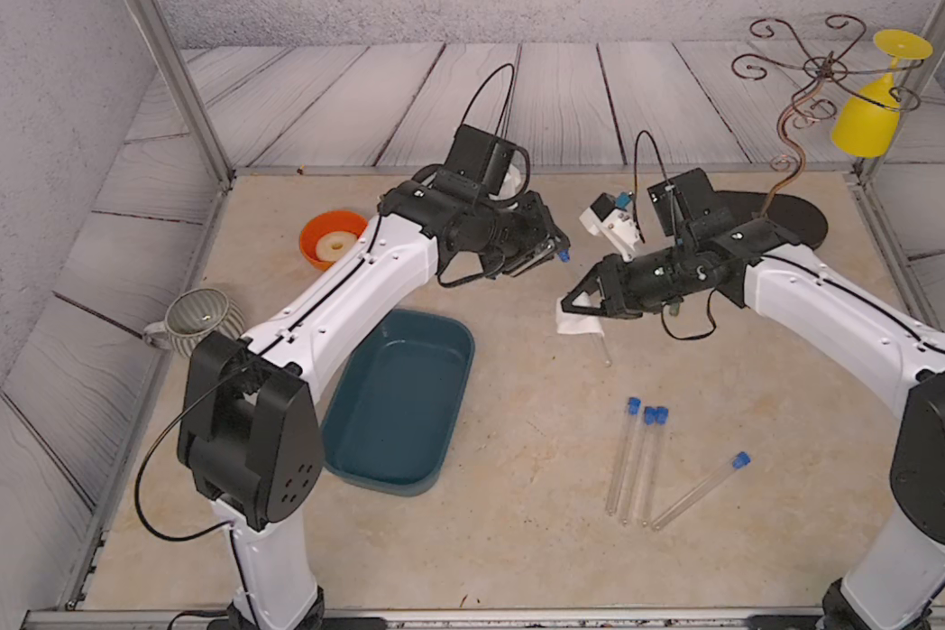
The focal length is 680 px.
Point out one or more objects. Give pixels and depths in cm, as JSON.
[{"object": "teal plastic tray", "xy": [394, 410], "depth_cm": 94.0}, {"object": "black metal cup stand", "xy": [822, 76], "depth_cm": 92.0}, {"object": "yellow plastic goblet", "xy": [865, 124], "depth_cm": 98.8}]
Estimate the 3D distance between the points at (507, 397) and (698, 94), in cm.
60.2
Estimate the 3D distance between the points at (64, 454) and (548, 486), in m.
0.599
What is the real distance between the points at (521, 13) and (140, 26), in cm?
57.0
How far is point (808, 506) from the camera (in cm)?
85.3
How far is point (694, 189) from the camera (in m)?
0.700
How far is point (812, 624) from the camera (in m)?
0.756
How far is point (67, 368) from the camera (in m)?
0.834
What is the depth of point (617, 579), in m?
0.803
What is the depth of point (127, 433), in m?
0.967
